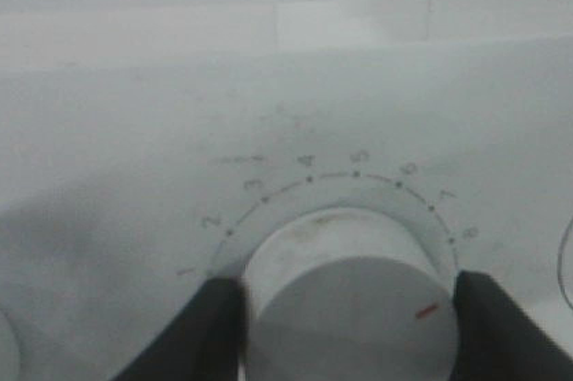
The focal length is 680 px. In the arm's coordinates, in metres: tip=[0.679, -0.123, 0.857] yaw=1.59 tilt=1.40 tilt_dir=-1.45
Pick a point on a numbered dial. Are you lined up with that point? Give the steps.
Numbered dial: at (340, 376)
Spot straight below the gripper: (339, 328)
Offset right in the picture: about 0.011 m
Offset up in the picture: about -0.001 m
Picture right, in the arm's axes = (cos(yaw), sin(yaw)) = (cos(1.59), sin(1.59)) = (-0.019, 1.000)
Picture up, in the arm's axes = (-sin(yaw), cos(yaw)) = (-1.000, -0.019)
Move = offset right * picture right + offset up * picture up = 0.011 * (-0.019, 1.000) + (-0.001) * (-1.000, -0.019) = (0.001, 0.011) m
Target = tip + move = (0.679, -0.123) + (0.001, 0.011) = (0.680, -0.112) m
Distance to move = sqrt(0.001^2 + 0.011^2) = 0.011 m
Lined up (within 0.02 m)? 0.011 < 0.02, so yes
